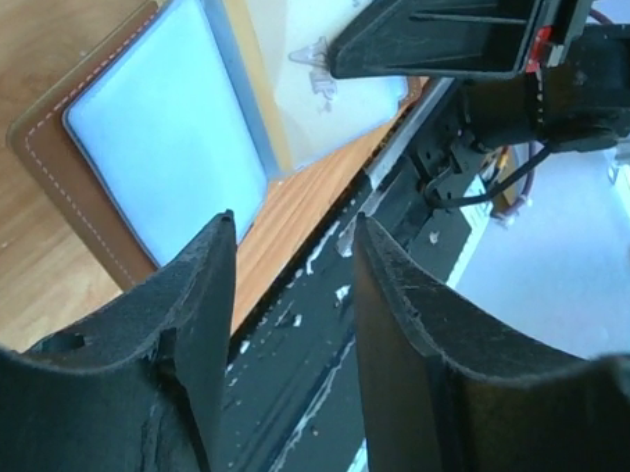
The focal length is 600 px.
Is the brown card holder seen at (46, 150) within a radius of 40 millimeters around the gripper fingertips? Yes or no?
No.
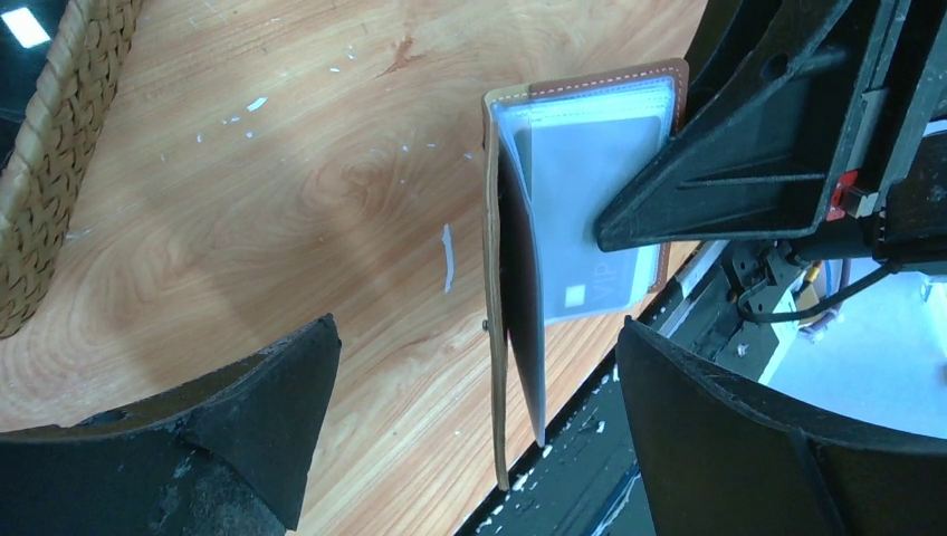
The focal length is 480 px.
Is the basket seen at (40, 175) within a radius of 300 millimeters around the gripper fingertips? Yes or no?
Yes.
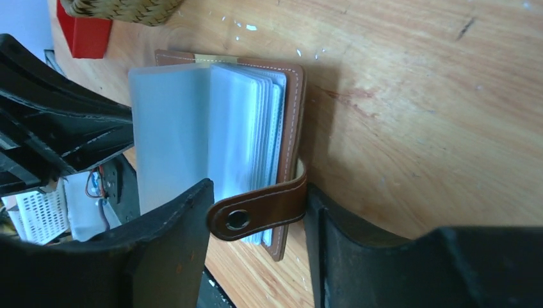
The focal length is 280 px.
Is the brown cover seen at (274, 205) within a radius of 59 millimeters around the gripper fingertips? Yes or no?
Yes.
